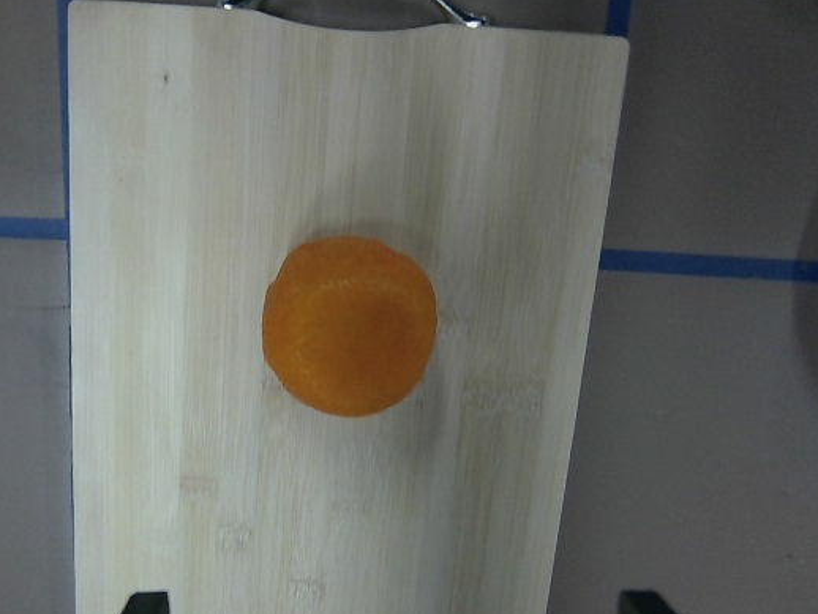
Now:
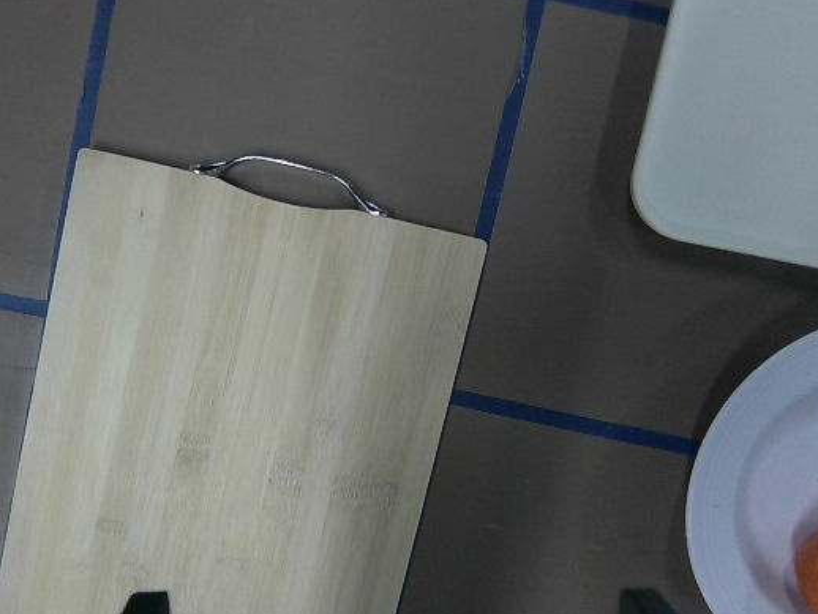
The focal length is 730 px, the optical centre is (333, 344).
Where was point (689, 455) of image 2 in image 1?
out of view
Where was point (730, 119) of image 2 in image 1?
out of view
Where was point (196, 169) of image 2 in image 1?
[226, 4]
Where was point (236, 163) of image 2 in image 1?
out of view
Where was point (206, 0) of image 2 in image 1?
out of view
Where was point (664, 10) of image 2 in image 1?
out of view
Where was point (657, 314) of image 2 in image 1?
out of view
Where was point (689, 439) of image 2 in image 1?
out of view
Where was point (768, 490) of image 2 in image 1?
out of view
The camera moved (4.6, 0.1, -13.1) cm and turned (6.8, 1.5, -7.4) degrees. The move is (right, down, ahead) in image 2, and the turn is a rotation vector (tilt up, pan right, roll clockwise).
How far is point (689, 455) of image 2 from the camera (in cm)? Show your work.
In image 1: out of view, so can't triangulate
Estimated depth ≈ 43.7 cm
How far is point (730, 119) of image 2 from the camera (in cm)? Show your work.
In image 1: out of view, so can't triangulate
Estimated depth ≈ 41.0 cm
